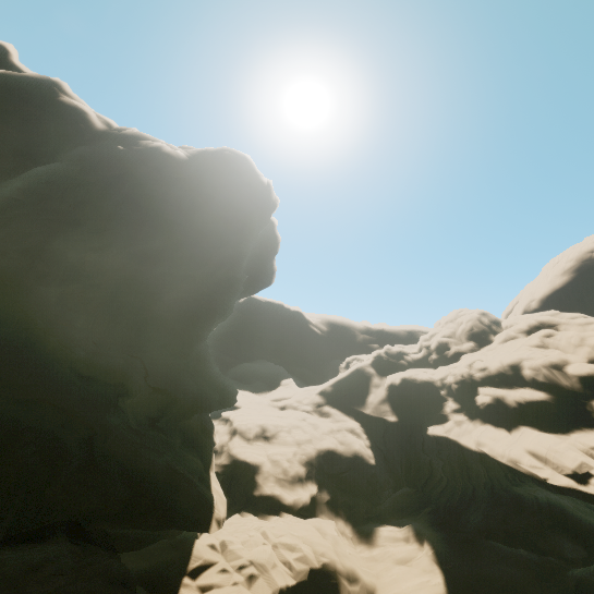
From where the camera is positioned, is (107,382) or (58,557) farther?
(107,382)

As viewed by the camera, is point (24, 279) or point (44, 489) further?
point (24, 279)

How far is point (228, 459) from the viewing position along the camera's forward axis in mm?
26933

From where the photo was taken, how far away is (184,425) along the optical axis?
704 inches

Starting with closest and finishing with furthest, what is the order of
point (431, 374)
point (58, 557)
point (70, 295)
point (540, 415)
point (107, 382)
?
point (58, 557) → point (107, 382) → point (70, 295) → point (540, 415) → point (431, 374)

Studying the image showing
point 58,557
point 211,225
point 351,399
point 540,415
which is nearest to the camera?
point 58,557

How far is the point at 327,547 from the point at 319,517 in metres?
3.96

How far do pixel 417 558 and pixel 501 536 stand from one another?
6.19 m

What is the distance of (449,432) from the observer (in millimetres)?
28514

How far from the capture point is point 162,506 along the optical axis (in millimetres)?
13352

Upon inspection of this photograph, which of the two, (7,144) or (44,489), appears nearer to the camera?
(44,489)

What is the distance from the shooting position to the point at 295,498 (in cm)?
2447

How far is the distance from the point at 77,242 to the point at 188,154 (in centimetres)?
1154

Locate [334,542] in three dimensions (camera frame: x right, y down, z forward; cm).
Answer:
(244, 1601, 2173)

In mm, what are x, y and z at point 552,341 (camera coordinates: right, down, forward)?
(22869, 4051, 29845)

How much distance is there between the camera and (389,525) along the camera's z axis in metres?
25.8

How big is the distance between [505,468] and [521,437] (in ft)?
7.76

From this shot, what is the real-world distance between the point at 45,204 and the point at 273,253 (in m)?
18.3

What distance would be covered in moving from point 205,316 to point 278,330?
4121cm

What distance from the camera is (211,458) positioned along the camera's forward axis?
1767 centimetres

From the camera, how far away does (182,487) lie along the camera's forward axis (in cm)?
1431

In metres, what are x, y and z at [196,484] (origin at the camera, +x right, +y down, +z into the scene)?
(-4.39, 8.31, 15.19)

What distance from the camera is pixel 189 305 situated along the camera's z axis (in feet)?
68.8
